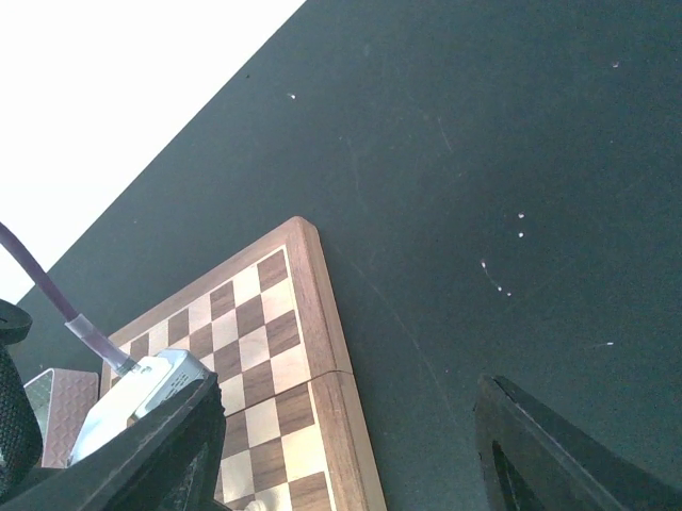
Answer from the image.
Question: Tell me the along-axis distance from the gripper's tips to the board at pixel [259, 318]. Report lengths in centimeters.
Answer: 21.5

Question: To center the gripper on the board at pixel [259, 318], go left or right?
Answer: left

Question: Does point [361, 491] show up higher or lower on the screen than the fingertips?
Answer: lower

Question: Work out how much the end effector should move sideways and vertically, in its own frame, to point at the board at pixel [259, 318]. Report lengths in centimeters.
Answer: left 7.0, down 12.5

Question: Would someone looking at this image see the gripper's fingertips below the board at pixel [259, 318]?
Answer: yes

